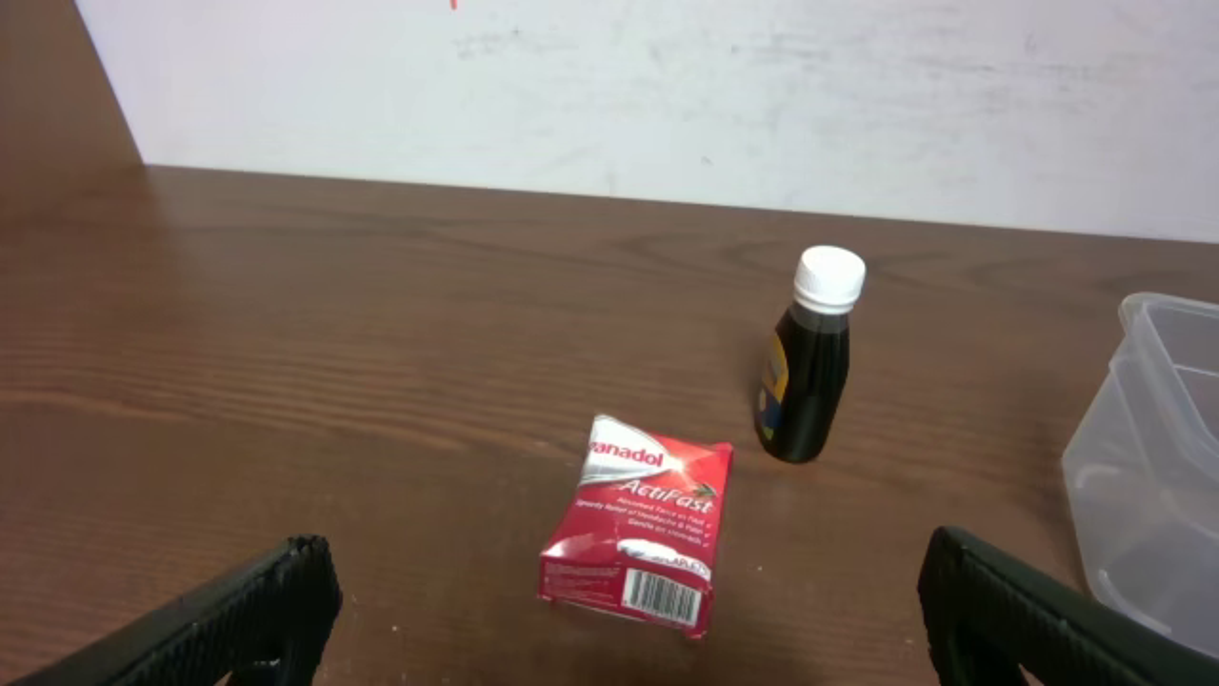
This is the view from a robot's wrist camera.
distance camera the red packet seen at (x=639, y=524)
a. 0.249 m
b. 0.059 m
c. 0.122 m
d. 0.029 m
a
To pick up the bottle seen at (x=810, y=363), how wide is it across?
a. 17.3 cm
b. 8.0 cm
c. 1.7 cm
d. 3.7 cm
d
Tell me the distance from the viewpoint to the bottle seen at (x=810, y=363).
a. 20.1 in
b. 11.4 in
b
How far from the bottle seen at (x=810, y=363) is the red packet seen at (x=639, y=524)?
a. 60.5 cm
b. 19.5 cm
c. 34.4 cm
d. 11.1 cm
d
